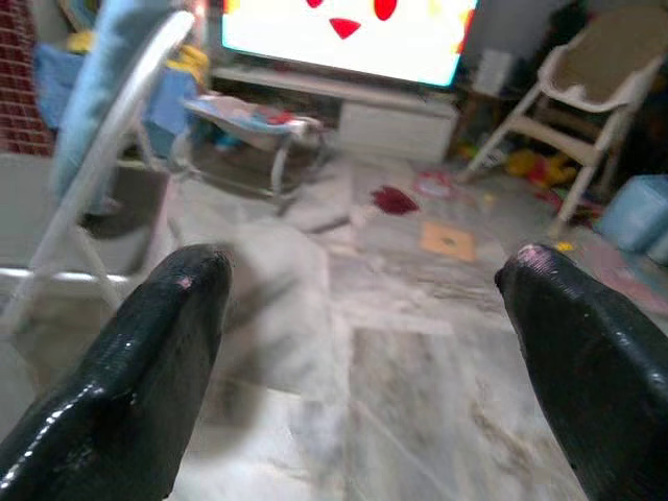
I want to know how far the surface at (320,420) is from the camera. In cm, please. Digits only.
Answer: 95.6
What distance is the surface at (592,334) from the camera at, in cm? Digits only.
Answer: 7.0
Give the depth of the surface at (167,191) relative to the camera. In cm, please. Digits only.
Answer: 89.2
Camera-to-surface at (523,278) range, in cm? Digits only.
Answer: 9.4
